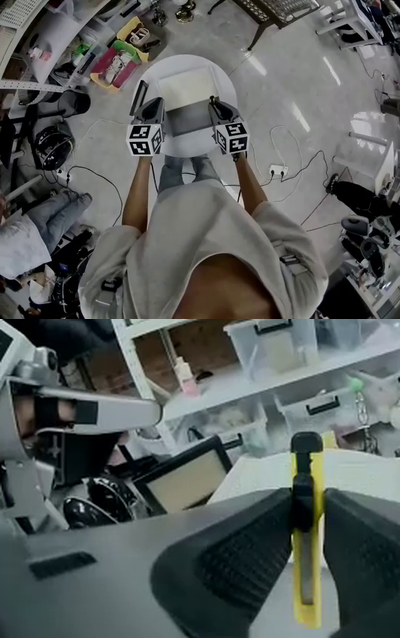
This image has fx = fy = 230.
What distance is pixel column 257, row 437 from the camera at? About 1.061 meters
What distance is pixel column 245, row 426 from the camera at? About 1.000 meters
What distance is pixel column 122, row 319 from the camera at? About 0.916 meters
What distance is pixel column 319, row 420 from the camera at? About 1.087 meters
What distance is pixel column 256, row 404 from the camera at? About 1.166 meters
